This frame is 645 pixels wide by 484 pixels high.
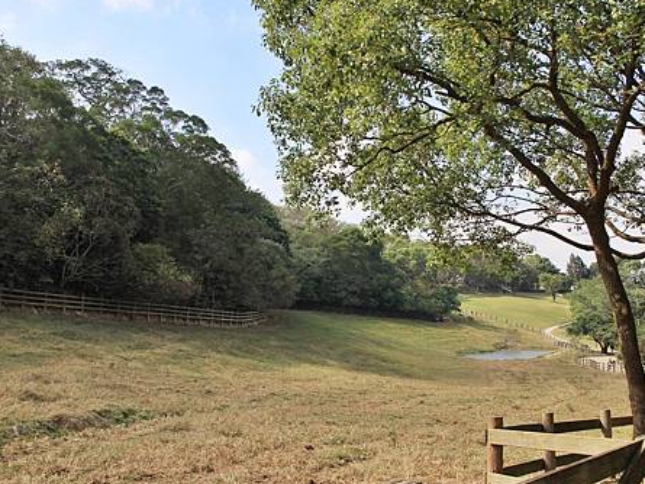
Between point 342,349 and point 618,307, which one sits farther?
point 342,349

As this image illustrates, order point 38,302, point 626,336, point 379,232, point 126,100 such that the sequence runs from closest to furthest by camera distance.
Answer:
point 626,336
point 379,232
point 38,302
point 126,100

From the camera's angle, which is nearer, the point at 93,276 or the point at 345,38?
the point at 345,38

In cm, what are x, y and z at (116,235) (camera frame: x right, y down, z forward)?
(-1312, -44, 3974)

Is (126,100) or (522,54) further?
(126,100)

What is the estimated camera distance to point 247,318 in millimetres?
54226

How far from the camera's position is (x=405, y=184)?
459 inches

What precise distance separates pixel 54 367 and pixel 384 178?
1739 cm

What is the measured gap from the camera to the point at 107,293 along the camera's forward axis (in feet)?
139

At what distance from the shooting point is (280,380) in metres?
29.2

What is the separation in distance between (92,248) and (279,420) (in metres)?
26.2

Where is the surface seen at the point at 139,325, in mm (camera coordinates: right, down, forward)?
(-11624, 5306, 39783)

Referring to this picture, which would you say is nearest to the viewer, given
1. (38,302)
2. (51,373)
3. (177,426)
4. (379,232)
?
(379,232)

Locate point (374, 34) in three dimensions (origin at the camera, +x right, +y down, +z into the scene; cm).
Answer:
(71, -281, 808)

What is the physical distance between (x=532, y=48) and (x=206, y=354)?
95.6ft

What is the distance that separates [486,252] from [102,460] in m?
8.66

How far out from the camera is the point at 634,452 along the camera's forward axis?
5.02m

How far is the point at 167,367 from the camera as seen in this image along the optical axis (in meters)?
28.3

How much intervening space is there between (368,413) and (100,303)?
24.7 metres

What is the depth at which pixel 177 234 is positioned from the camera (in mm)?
48768

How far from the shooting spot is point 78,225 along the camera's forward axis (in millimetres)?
36404

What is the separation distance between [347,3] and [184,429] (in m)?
11.9

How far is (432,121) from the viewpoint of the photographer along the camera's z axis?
10.4m
